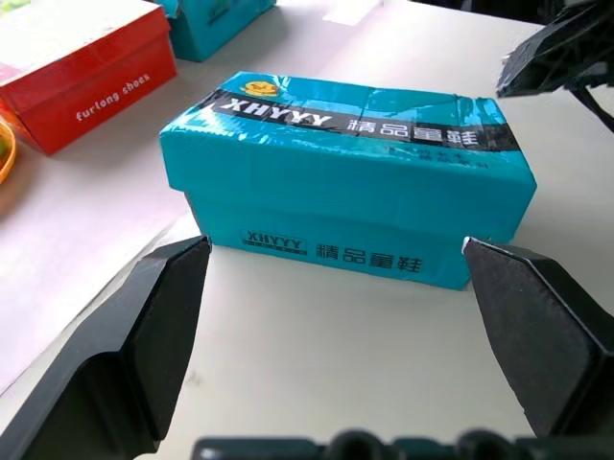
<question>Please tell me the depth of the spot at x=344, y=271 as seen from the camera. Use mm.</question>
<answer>The spot at x=344, y=271 sits about 297 mm away.</answer>
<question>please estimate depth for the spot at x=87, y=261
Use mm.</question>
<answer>I'd say 317 mm.</answer>
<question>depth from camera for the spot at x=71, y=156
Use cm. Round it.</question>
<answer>Roughly 40 cm.</answer>
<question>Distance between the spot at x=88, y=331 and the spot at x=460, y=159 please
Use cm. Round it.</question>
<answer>Estimated: 20 cm.</answer>
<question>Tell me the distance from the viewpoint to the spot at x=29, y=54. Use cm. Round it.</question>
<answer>I'd say 36 cm.</answer>
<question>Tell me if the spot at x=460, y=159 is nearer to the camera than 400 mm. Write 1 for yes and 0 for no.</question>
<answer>1</answer>
